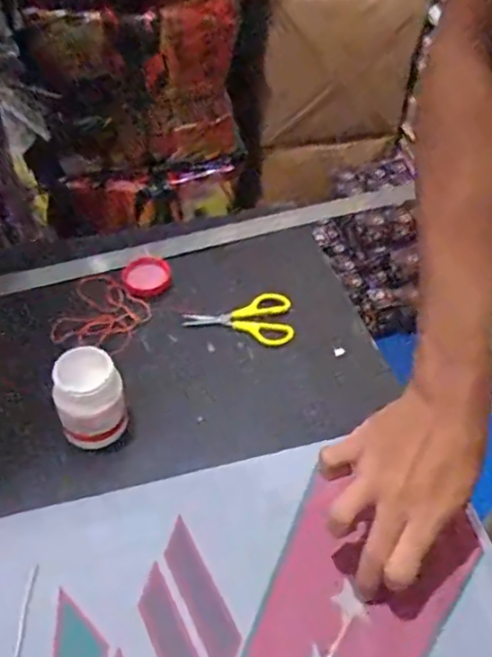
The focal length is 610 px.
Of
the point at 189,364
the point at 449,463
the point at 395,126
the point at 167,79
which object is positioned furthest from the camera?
the point at 395,126

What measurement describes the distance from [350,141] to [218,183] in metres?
0.393

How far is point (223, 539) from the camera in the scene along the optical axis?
503 millimetres

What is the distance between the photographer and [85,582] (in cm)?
46.9

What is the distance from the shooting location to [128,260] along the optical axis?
69.4 cm

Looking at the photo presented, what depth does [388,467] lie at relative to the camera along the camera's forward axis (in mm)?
445

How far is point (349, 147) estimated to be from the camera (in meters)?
1.595

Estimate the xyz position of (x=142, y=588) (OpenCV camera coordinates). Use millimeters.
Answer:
(-81, 203, 476)

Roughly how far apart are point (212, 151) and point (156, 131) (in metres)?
0.150

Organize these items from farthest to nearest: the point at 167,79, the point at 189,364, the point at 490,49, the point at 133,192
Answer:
the point at 133,192
the point at 167,79
the point at 189,364
the point at 490,49

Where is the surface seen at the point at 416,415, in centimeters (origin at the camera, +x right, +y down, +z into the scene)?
(12.3, 6.3, 45.4)

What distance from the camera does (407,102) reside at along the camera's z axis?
1556 millimetres

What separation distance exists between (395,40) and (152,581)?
1.377 m

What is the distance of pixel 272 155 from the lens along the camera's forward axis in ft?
4.884

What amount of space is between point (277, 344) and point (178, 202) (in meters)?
0.885

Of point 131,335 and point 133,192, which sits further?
point 133,192

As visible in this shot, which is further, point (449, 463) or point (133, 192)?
point (133, 192)

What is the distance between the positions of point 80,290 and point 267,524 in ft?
1.038

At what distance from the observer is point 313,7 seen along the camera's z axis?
128.6 cm

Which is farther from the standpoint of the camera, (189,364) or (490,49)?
(189,364)

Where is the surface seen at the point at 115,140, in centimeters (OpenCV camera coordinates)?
(-27.4, -39.3, 126.1)

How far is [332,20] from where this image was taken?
1.318 m

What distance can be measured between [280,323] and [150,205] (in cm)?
87.0
